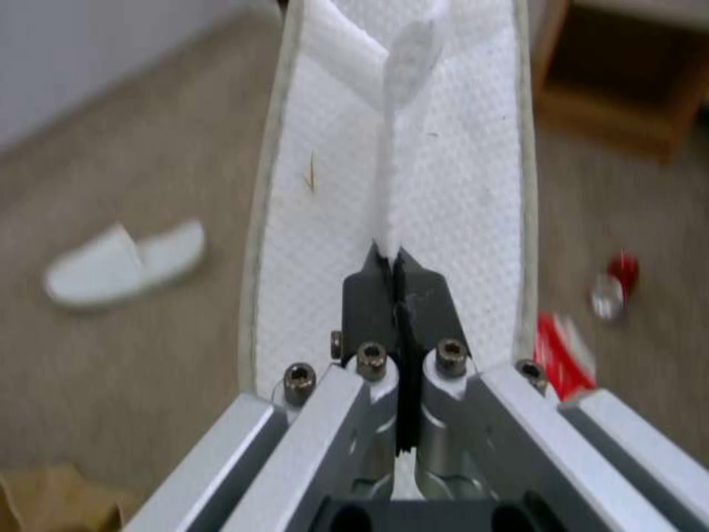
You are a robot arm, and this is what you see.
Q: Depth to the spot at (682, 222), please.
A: The depth is 873 mm.
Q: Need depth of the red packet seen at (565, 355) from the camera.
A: About 577 mm from the camera.
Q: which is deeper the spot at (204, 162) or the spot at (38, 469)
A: That's the spot at (204, 162).
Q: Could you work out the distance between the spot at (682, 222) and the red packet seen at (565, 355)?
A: Roughly 578 mm.
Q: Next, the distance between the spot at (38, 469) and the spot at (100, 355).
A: It's about 159 mm.
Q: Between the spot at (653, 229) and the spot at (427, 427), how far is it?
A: Approximately 1033 mm.
